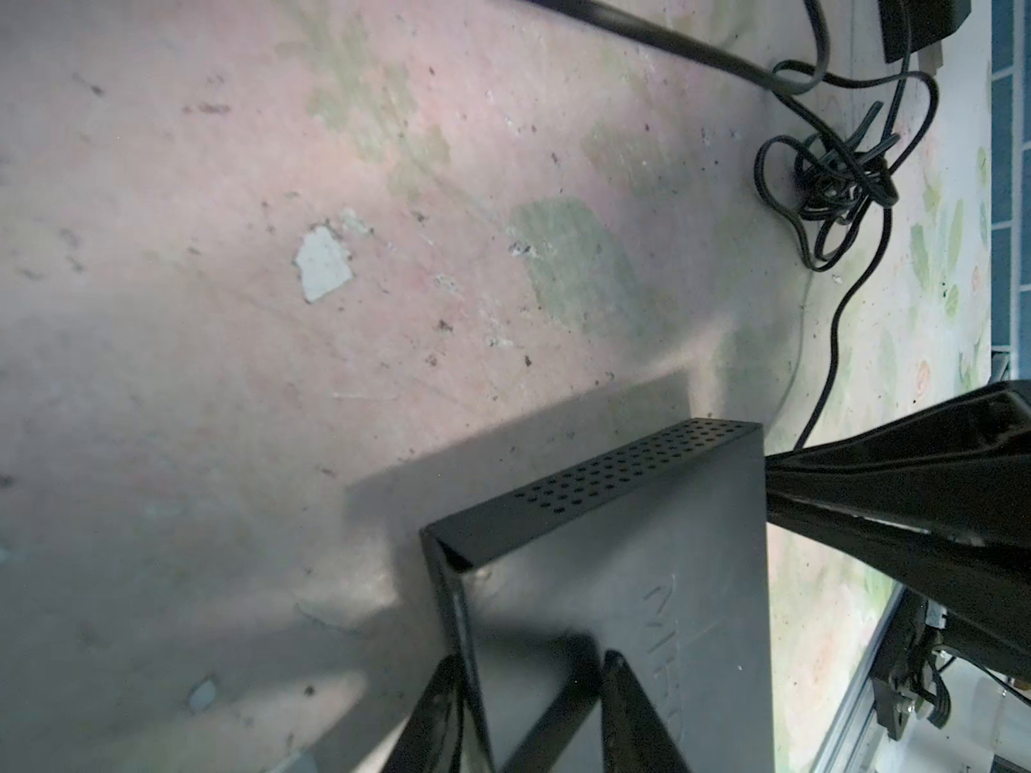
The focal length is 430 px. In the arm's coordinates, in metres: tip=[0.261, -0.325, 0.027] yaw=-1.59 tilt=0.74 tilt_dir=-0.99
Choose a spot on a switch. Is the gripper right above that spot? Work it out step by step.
Switch: pixel (630, 535)
Going straight down, the gripper lands at: (526, 669)
Error right in the picture ~ 0.030 m
Error up in the picture ~ 0.022 m
Picture right, in the arm's axes = (cos(yaw), sin(yaw)) = (cos(-1.59), sin(-1.59)) = (-0.019, -1.000)
Picture up, in the arm's axes = (-sin(yaw), cos(yaw)) = (1.000, -0.019)
Move = error right * picture right + error up * picture up = 0.030 * (-0.019, -1.000) + 0.022 * (1.000, -0.019) = (0.021, -0.030) m
Goal = tip + move = (0.261, -0.325) + (0.021, -0.030) = (0.282, -0.355) m
Length of the move = sqrt(0.021**2 + (-0.030)**2) = 0.037 m
Lined up (within 0.02 m)? 0.037 >= 0.02, so no
